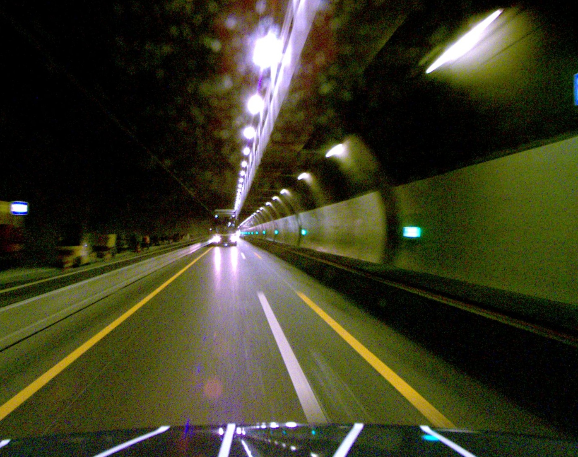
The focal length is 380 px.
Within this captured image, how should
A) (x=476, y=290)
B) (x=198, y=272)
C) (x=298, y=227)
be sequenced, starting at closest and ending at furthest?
(x=476, y=290) < (x=198, y=272) < (x=298, y=227)

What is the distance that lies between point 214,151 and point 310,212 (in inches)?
356

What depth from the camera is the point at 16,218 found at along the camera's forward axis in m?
15.4

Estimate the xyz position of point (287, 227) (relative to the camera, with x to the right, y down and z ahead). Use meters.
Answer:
(-0.52, -0.08, 43.74)

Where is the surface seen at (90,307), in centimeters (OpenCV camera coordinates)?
(-432, 171, 758)

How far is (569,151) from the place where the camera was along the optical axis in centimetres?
753

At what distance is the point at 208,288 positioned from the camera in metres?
10.7

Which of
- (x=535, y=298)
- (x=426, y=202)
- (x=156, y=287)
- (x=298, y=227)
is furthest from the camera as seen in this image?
(x=298, y=227)

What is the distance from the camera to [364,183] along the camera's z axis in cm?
1707

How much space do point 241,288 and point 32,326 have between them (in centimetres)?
602

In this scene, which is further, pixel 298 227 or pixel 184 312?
pixel 298 227

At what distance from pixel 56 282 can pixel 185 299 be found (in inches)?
258

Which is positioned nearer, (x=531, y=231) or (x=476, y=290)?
(x=531, y=231)

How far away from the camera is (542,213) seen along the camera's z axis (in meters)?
8.44

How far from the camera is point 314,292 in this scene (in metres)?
10.1

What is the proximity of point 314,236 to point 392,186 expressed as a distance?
15387 mm

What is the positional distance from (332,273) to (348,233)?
732cm

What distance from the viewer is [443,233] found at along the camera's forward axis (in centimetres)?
1202

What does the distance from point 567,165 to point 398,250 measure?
25.0 ft

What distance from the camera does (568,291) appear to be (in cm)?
771

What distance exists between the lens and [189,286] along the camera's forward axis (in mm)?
11258

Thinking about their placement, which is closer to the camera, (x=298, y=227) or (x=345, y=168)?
(x=345, y=168)

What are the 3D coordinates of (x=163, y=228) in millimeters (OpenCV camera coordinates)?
(-19140, 12, 54349)
